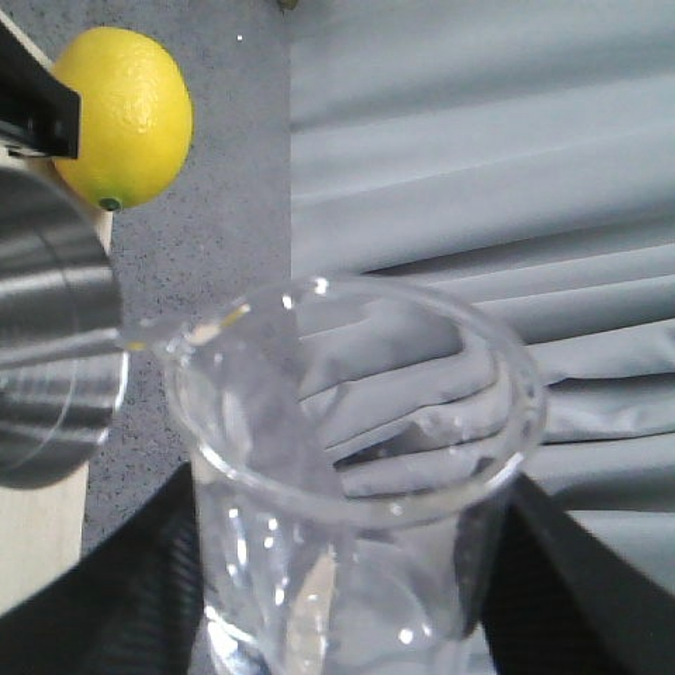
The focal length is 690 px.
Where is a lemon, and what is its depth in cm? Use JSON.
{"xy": [128, 83], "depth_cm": 29.3}
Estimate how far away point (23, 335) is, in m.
0.112
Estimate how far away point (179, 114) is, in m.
0.314
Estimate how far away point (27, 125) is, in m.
0.179
